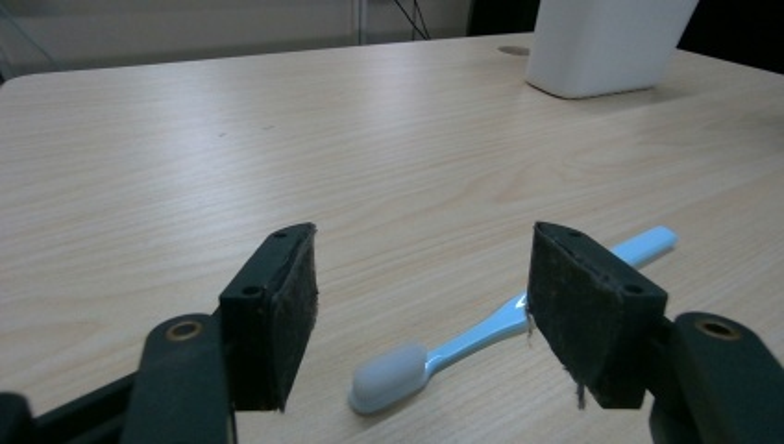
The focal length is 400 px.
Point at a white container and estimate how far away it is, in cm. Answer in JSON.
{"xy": [605, 41], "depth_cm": 35.0}
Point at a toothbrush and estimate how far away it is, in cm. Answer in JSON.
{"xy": [392, 374], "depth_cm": 13.6}
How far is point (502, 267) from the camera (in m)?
0.19
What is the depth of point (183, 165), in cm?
24.9
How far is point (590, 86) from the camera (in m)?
0.38
